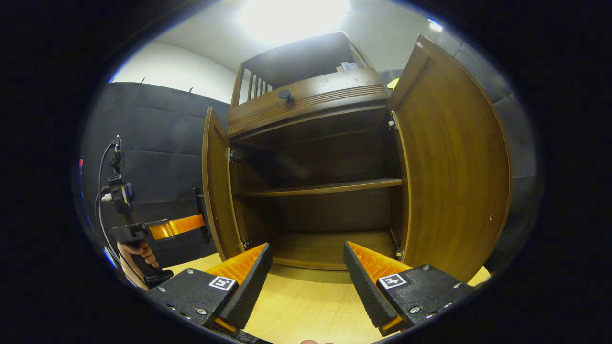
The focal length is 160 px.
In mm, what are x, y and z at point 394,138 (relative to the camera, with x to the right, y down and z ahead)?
(223, -107, 338)

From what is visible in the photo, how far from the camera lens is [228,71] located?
4.518 feet

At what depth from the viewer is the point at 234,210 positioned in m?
0.46

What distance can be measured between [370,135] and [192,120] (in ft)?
4.36

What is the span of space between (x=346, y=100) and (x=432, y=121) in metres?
0.24

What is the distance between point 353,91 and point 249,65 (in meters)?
0.68

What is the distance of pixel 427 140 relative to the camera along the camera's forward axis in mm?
184

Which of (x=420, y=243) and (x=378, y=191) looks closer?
(x=420, y=243)

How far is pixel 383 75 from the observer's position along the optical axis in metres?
0.89

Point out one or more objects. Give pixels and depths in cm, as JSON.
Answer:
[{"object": "shoe cabinet", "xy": [311, 158], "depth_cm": 73.0}]

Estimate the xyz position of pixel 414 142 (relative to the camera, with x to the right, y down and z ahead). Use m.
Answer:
(0.201, -0.071, 0.229)

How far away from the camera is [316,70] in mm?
705

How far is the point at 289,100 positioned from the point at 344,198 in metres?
0.53

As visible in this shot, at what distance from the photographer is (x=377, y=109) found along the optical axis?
0.33m

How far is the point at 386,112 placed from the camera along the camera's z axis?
1.108 ft

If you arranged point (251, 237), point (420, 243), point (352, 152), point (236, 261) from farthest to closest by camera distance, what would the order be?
point (352, 152) > point (251, 237) > point (420, 243) > point (236, 261)

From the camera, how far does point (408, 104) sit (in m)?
0.21
